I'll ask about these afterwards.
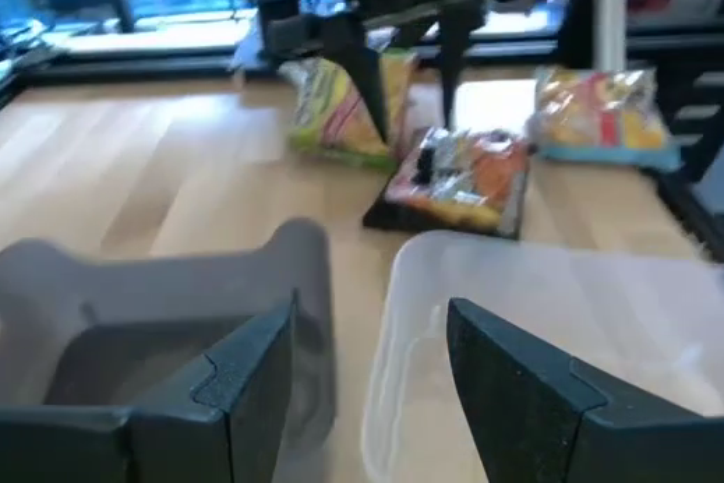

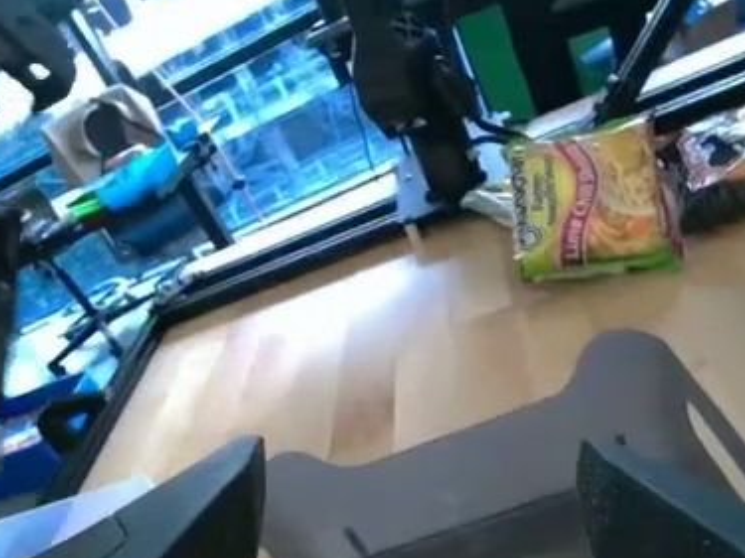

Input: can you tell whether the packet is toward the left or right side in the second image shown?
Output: right
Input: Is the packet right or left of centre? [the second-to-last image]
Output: right
